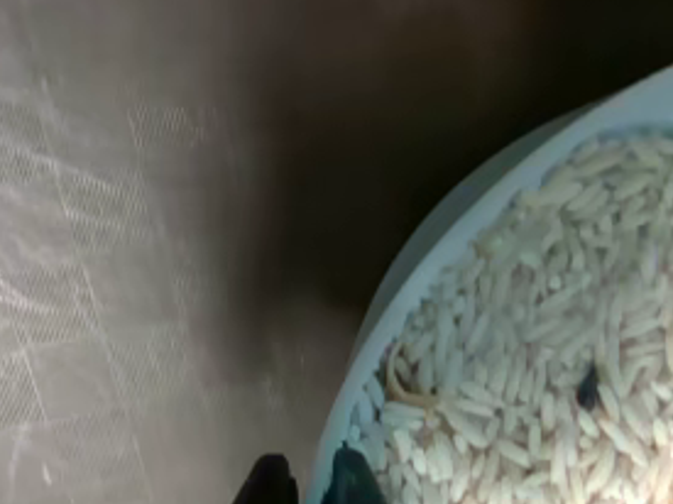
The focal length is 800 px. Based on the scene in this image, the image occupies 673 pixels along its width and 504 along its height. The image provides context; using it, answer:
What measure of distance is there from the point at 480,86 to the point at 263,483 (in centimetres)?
6.3

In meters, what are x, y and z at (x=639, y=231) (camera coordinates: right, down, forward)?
(0.043, -0.003, 0.116)

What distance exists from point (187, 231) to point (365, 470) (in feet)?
0.148

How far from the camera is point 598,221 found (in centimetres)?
11.5

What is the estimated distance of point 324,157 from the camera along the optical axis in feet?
0.373

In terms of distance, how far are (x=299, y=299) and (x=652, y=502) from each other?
0.060 meters

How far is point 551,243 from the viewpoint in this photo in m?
0.115

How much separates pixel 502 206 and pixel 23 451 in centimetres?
8.1

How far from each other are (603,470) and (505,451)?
0.015 meters

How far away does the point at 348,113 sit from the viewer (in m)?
0.112

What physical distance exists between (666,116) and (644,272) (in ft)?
0.074

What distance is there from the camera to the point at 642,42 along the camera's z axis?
0.373ft

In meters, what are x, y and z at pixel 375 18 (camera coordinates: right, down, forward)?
(0.005, -0.032, 0.109)

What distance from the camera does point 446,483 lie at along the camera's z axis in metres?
0.115

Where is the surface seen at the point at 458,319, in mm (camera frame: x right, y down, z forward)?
(17, 9, 114)

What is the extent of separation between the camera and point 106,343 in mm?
118

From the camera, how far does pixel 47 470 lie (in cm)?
12.3

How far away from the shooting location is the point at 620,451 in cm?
11.9
